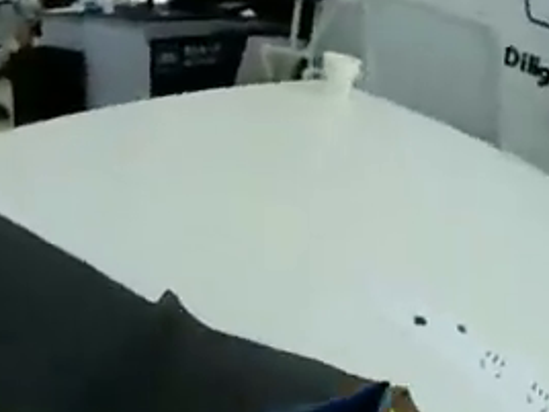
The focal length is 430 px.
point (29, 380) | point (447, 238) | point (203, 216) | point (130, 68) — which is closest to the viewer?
point (29, 380)

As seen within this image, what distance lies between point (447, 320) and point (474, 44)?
1010 mm

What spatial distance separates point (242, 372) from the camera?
210 millimetres

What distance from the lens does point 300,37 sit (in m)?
2.395

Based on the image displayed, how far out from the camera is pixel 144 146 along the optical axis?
0.457 metres

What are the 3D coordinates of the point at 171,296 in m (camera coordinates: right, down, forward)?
(-0.060, 0.053, 0.246)

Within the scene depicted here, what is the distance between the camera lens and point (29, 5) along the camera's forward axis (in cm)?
368.9

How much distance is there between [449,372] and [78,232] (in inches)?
10.80

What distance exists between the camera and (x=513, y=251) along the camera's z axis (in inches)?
15.82

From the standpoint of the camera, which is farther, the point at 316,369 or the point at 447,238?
the point at 447,238

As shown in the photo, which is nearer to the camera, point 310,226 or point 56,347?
point 56,347

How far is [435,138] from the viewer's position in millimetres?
694

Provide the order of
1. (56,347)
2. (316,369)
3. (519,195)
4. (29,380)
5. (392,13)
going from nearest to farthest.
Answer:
(29,380) → (56,347) → (316,369) → (519,195) → (392,13)

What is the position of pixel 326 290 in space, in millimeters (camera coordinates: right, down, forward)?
(36, 56, 290)

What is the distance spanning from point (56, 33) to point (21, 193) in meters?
2.388

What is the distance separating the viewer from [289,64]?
2.227m

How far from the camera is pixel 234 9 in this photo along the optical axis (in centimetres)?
238.4

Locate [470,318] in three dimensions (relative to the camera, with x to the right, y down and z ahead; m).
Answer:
(0.149, 0.076, 0.292)

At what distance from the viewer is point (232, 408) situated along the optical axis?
0.618 feet

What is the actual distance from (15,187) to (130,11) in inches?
82.13

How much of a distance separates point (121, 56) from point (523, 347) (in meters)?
2.118

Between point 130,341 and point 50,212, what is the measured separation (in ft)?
0.527

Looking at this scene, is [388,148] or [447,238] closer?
[447,238]
